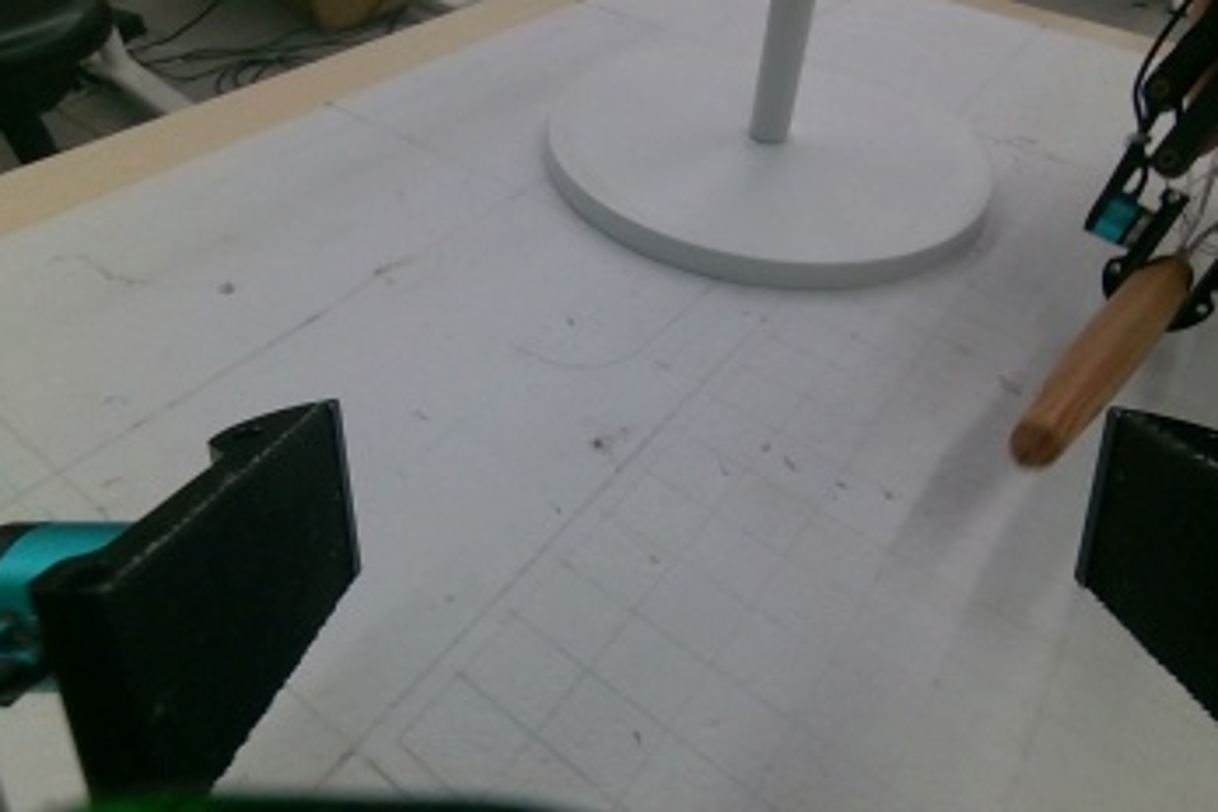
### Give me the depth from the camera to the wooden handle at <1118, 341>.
about 22.6 cm

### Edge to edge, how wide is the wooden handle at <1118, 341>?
about 1.8 cm

